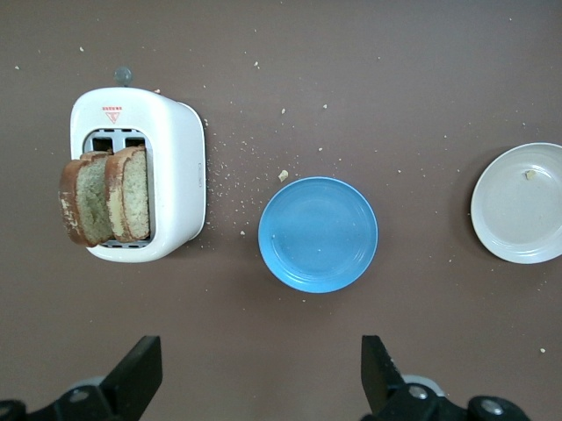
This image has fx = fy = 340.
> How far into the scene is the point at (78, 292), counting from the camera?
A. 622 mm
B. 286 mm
A.
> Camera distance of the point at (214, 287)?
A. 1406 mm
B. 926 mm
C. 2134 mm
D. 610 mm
D.
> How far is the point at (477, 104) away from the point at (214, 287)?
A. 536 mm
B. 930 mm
A.
